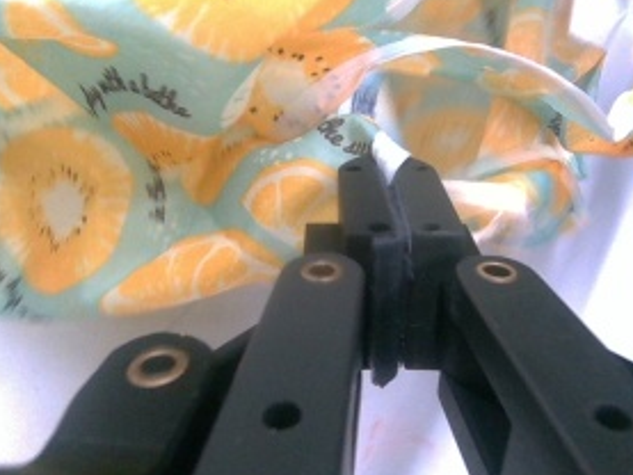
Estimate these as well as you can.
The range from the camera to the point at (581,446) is 0.047 m.
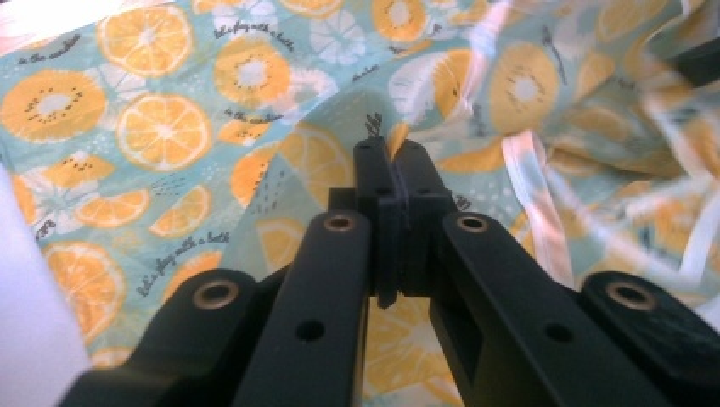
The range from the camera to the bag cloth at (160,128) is 0.202 m.
